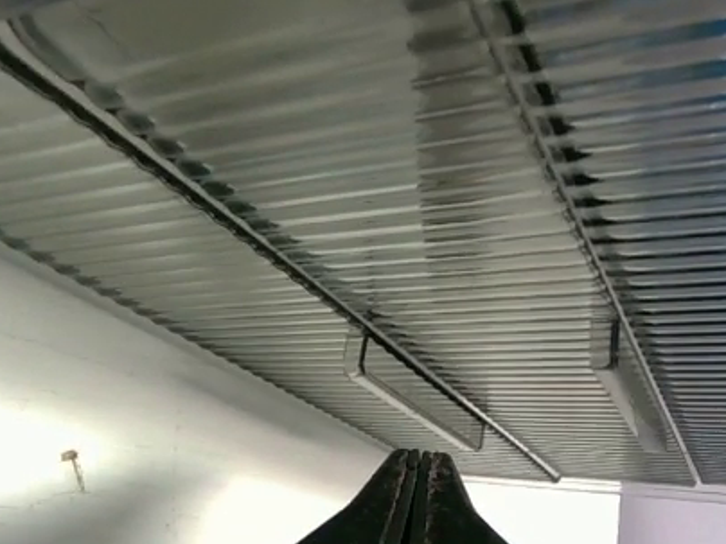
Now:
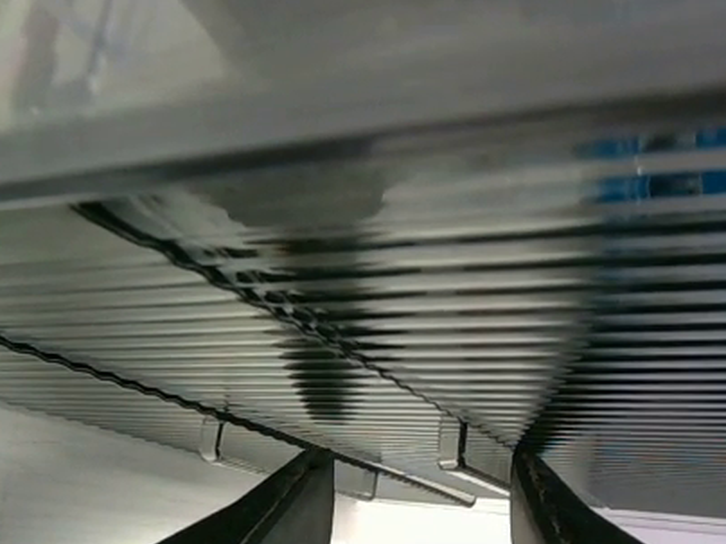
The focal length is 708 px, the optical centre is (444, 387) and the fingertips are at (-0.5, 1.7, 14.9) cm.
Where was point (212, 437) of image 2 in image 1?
[356, 351]
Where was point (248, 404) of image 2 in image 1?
[392, 295]
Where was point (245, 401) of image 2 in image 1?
[389, 287]
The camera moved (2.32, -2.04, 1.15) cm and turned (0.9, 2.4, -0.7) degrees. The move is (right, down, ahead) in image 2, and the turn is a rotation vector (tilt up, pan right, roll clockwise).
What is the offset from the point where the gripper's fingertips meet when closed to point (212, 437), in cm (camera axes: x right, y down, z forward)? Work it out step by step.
In image 1: (356, 351)
Lens distortion: small
Without the rotation = (356, 351) rotated by (-0.9, -2.4, 0.7) degrees = (326, 361)
Shift in x = 326 - 212 = 114 px
Pixels from centre = 326 - 444 = -118 px
Depth = (focal length * move right - pixels from centre * move ahead) / shift = (708 * 2.32 - (-118) * 1.15) / 114 = (1642.56 - (-135.7)) / 114 = 1778.26 / 114 = 15.6 cm
Right of the camera = (x - centre x) * depth / focal length = (212 - 444) * 15.6 / 708 = -5.1 cm
Down from the camera = (y - centre y) * depth / focal length = (437 - 387) * 15.6 / 708 = 1.1 cm
Offset = (right, down, depth) - fingertips = (-5.1, 1.1, 15.6) - (-0.5, 1.7, 14.9) = (-4.6, -0.6, 0.7) cm
Would the fingertips close on that exact spot? maybe
